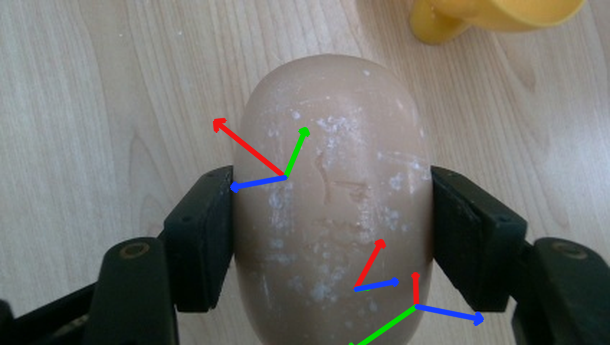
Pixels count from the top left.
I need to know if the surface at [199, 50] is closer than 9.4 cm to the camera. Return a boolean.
False
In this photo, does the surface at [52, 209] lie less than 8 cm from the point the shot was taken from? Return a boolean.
False
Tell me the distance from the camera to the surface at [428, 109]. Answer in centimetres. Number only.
17.5
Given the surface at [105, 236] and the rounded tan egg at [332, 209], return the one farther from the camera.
surface at [105, 236]
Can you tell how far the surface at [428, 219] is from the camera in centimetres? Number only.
7.6
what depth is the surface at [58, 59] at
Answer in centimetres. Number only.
15.5
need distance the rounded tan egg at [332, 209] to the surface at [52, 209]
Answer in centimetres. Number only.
15.6
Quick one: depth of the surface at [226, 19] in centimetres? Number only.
16.5
